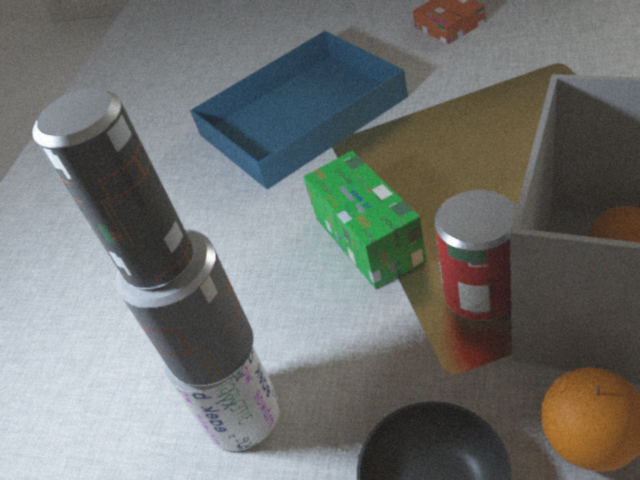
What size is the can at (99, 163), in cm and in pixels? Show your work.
Physical size ≈ 13.7 cm
Endpoints: (65, 95), (160, 285)
Size in pixels = √((160 − 65)² + (285 − 95)²) = 212 px
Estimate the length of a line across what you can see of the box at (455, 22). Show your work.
Physical size ≈ 10.2 cm
Endpoints: (414, 22), (484, 22)
Size in pixels = 484 − 414 = 70 px
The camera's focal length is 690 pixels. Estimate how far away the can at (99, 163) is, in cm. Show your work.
Distance from the camera = focal length × physical size / size in pixels = 690 × 13.7 / 212 = 44.6 cm
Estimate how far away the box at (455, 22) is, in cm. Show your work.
Distance from the camera = focal length × physical size / size in pixels = 690 × 10.2 / 70 = 100.5 cm
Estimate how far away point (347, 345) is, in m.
0.680
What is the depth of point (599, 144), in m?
0.659
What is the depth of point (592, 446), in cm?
50.6
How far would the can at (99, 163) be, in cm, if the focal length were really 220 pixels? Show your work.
Distance from the camera = focal length × physical size / size in pixels = 220 × 13.7 / 212 = 14.2 cm
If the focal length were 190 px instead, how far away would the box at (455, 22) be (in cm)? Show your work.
Distance from the camera = focal length × physical size / size in pixels = 190 × 10.2 / 70 = 27.7 cm
